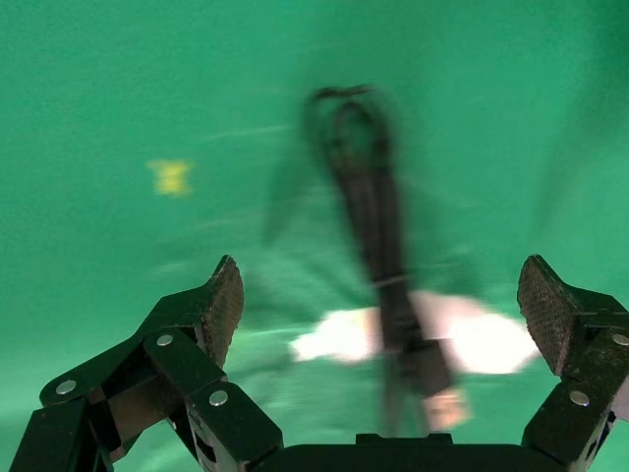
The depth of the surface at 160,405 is 10.3 cm.
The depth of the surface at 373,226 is 17.1 cm.
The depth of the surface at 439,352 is 17.3 cm.
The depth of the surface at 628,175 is 16.5 cm.
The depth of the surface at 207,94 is 17.3 cm.
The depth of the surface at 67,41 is 17.6 cm.
